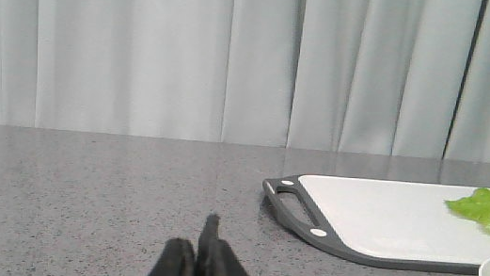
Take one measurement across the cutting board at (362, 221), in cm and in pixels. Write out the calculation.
Physical span ≈ 21.4 cm
Edges: (277, 215), (481, 231)
Span in pixels = √((481 - 277)² + (231 - 215)²) = 205 px
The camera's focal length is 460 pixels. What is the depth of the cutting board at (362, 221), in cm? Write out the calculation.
Distance from the camera = focal length · physical span / span in pixels = 460 · 21.4 / 205 = 48.0 cm
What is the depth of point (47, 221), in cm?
42.7
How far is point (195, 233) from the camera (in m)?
0.428
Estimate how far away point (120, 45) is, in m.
0.752
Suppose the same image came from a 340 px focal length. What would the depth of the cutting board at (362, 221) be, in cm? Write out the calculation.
Distance from the camera = focal length · physical span / span in pixels = 340 · 21.4 / 205 = 35.5 cm
